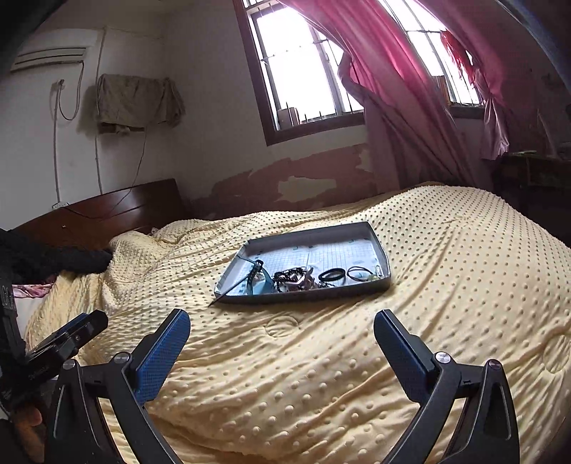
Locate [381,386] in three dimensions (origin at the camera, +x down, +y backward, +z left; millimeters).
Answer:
(153, -192, -112)

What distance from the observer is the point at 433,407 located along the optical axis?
3.9 centimetres

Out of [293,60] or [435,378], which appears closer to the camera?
[435,378]

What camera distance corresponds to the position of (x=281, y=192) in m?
1.417

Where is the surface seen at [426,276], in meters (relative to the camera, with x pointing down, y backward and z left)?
(0.048, -0.323, -0.253)

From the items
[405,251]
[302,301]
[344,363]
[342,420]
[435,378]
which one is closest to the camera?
[435,378]

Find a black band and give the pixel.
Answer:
(333,275)

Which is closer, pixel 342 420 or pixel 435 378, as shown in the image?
pixel 435 378

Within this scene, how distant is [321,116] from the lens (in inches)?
49.03

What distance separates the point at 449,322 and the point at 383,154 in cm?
107.6

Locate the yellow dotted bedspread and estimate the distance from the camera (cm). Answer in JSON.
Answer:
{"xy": [464, 286], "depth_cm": 24.8}

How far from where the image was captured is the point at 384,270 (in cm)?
39.5

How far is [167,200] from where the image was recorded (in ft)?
5.046

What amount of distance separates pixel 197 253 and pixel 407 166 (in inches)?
44.73

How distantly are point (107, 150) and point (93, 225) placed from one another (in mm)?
565

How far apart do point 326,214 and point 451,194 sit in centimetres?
54.2

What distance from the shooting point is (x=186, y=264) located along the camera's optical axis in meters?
0.659

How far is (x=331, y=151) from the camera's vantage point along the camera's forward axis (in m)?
1.200

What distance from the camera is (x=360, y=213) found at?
25.50 inches
